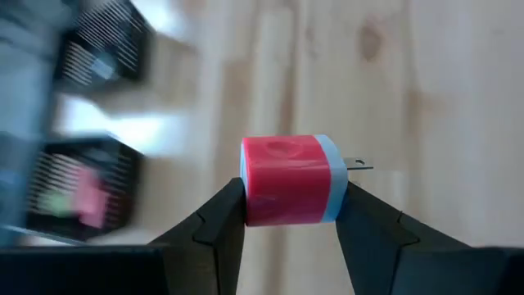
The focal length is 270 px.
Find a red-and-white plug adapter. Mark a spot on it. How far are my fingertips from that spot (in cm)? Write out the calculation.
Where the fingertips would meet: pixel (288, 195), depth: about 11.0 cm
Red-and-white plug adapter: pixel (291, 179), depth: about 8.5 cm
Forward = object depth - fingertip depth = 8.5 - 11.0 = -2.5 cm
Right of the fingertips: about -0.1 cm
Down from the fingertips: about -0.9 cm
Straight-line distance = sqrt(forward^2 + right^2 + down^2) = sqrt((-2.5)^2 + (-0.1)^2 + (-0.9)^2) = 2.7 cm
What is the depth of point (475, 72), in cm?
18.9
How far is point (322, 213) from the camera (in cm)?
9.2
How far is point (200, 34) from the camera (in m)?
0.319
